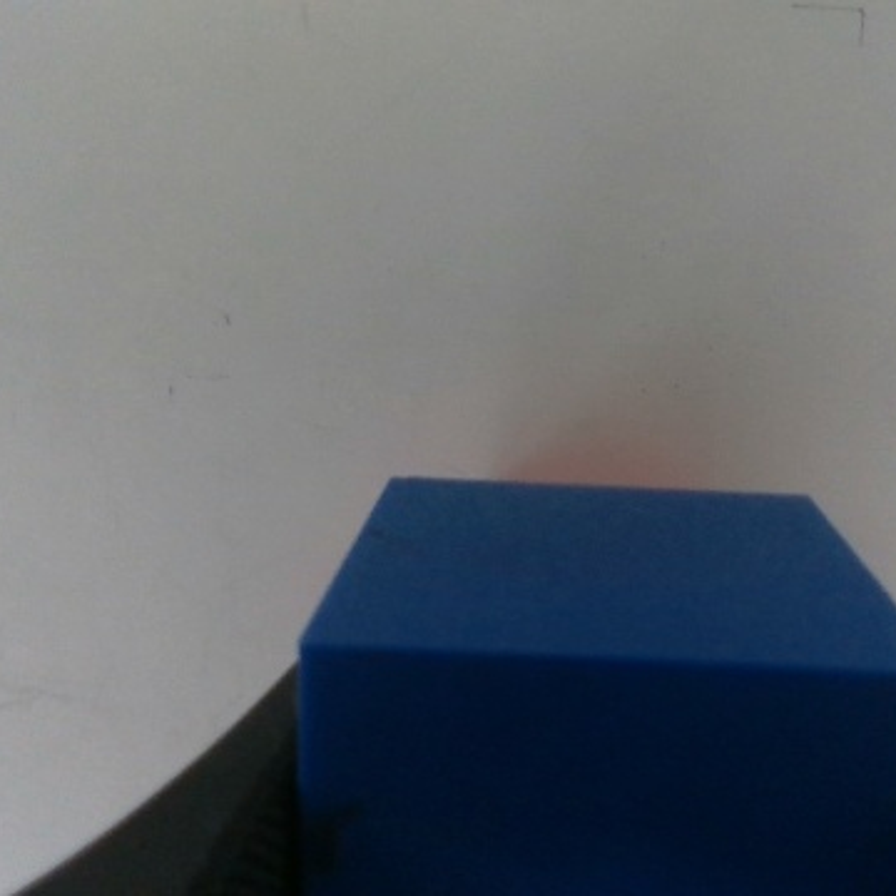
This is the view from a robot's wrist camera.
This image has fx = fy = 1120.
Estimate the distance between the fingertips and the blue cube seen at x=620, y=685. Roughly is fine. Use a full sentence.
Measured from the fingertips, the blue cube seen at x=620, y=685 is 22 mm away.

